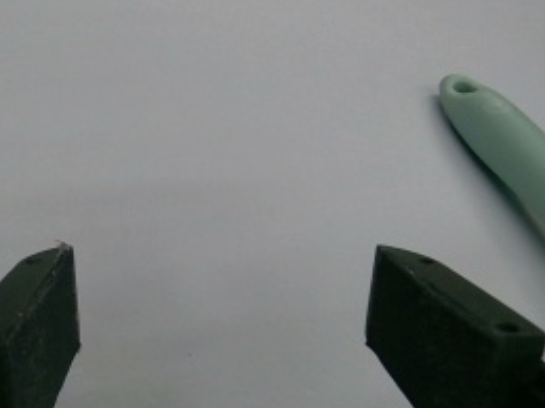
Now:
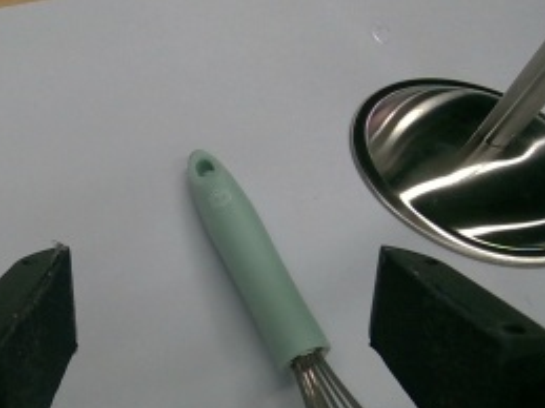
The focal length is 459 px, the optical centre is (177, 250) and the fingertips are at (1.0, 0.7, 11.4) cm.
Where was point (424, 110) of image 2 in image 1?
out of view
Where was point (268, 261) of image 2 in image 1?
out of view
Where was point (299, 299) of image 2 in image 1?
out of view
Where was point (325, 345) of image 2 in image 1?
out of view
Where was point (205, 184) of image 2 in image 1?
[471, 99]
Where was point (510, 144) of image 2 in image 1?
out of view
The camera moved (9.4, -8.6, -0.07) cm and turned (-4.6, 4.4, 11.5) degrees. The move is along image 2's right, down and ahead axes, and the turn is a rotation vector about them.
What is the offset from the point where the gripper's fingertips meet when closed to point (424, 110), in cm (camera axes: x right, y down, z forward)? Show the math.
In image 1: out of view, so can't triangulate
Depth: about 28.2 cm
Right of the camera: about 15.3 cm
Down from the camera: about -8.7 cm
From the fingertips = (right, down, depth) - fingertips = (15.3, -8.7, 28.2) - (1.0, 0.7, 11.4) = (14.3, -9.4, 16.8) cm
Is that point where the fingertips would close? no
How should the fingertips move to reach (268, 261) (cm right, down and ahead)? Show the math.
In image 1: out of view, so can't triangulate
Depth: about 19.6 cm
Right of the camera = (x - centre x) * depth / focal length = (268 - 177) * 19.6 / 459 = 3.9 cm
Down from the camera = (y - centre y) * depth / focal length = (261 - 250) * 19.6 / 459 = 0.5 cm
From the fingertips = (right, down, depth) - fingertips = (3.9, 0.5, 19.6) - (1.0, 0.7, 11.4) = (2.9, -0.2, 8.2) cm
Is that point where the fingertips would close? no
